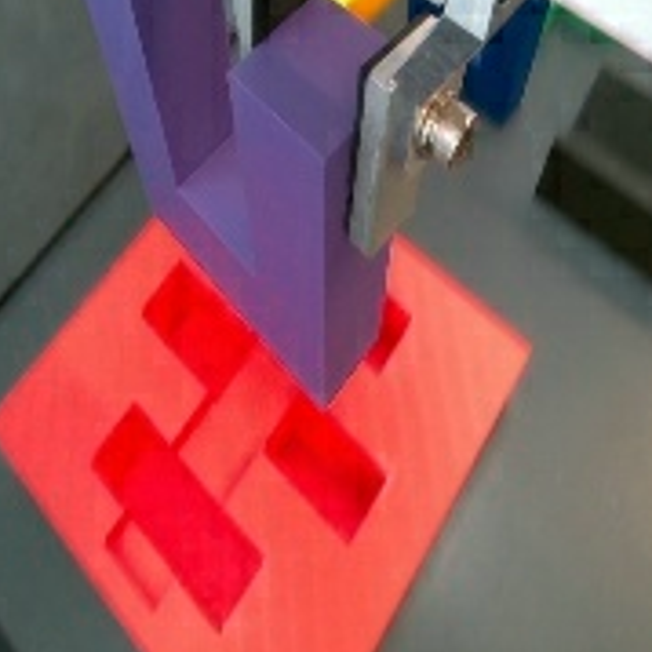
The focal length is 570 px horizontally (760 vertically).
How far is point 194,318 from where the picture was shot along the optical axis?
15.48 inches

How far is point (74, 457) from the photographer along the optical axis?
32.1 centimetres

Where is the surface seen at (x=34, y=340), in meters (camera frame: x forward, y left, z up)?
(0.405, 0.214, -0.008)

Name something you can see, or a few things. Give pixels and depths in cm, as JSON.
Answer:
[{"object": "board", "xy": [256, 504], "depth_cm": 31.3}]

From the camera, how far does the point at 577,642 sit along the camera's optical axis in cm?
33.8

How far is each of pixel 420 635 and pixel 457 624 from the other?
2.2 centimetres

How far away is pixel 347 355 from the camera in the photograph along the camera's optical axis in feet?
0.65

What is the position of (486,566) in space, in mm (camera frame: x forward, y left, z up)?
(353, -95, -107)

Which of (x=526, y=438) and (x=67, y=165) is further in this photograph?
(x=67, y=165)

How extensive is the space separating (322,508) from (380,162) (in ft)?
0.84

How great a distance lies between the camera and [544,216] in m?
0.43

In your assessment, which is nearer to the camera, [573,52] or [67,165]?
[67,165]

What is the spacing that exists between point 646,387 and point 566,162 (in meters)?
0.12

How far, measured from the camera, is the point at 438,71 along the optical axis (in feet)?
0.38

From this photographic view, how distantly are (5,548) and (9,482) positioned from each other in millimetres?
32

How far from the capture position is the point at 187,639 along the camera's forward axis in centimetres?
29.1

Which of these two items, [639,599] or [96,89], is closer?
[639,599]

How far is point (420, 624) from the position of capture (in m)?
0.34
